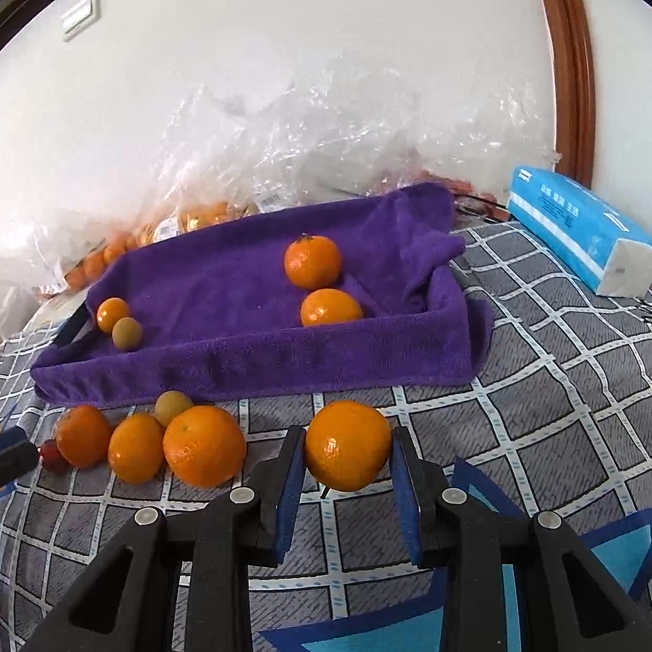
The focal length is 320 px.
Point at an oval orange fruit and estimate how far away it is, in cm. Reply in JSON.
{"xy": [311, 259], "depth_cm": 22.0}
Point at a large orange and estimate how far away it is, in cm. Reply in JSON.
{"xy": [205, 446], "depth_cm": 12.5}
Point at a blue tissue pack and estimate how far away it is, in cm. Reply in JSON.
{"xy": [606, 249], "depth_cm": 16.9}
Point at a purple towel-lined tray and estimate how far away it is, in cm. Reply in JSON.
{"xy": [213, 299], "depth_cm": 25.0}
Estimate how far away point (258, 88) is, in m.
0.325
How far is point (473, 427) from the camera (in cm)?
14.0
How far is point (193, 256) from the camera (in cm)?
30.8
